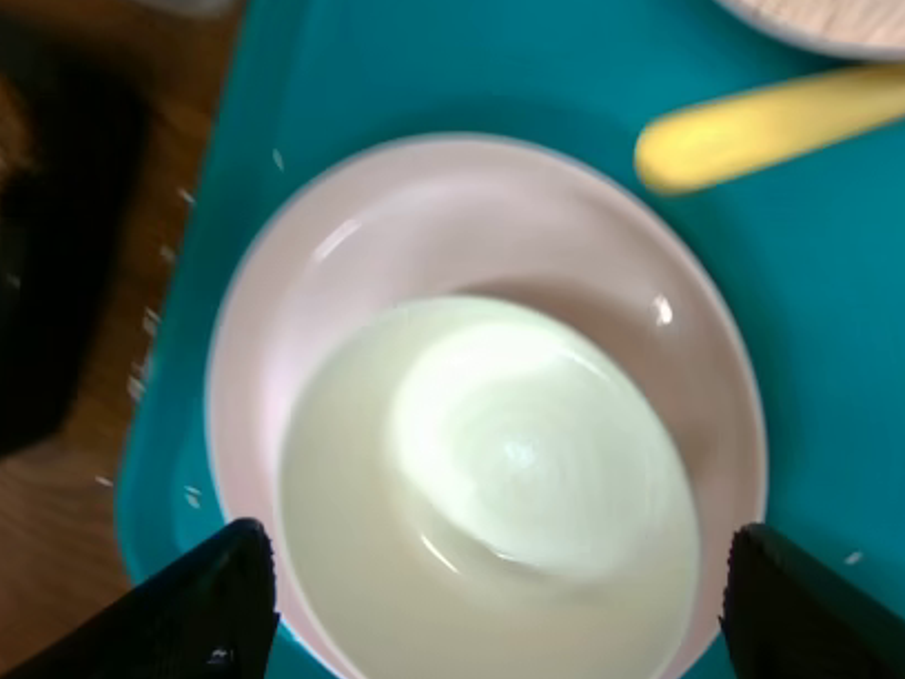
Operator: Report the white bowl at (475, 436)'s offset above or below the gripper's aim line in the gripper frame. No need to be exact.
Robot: 3 inches down
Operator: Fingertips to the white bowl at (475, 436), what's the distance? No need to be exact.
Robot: About 6 inches
